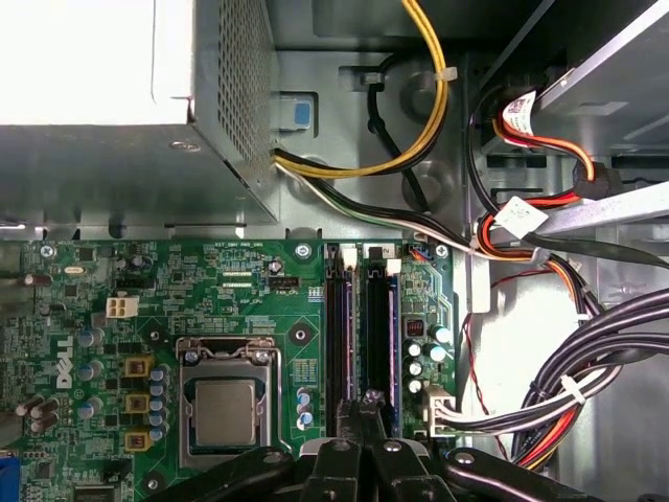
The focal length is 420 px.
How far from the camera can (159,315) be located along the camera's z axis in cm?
21.3

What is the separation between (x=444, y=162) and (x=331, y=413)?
0.147m

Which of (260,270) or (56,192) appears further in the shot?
(260,270)

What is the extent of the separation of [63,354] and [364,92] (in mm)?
213

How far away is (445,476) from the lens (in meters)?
0.097

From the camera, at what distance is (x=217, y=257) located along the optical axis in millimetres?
216

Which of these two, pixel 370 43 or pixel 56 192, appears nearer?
pixel 56 192

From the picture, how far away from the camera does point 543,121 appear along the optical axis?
0.574 feet

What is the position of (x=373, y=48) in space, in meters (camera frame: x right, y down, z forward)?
(0.023, -0.117, 0.232)

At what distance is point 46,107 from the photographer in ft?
0.248

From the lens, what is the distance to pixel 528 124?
0.529ft

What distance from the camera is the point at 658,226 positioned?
0.179m

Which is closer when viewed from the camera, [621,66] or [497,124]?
[621,66]

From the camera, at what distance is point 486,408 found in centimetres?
22.6

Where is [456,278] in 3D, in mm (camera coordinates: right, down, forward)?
(67, 12, 226)

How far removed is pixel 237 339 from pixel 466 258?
0.423 feet

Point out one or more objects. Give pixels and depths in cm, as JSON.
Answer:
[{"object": "green motherboard", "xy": [157, 302], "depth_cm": 21.4}, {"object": "silver square processor", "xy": [225, 410], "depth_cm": 20.6}, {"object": "slim dark green memory stick", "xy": [377, 336], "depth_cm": 20.7}]

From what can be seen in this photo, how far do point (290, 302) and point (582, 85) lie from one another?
0.156m
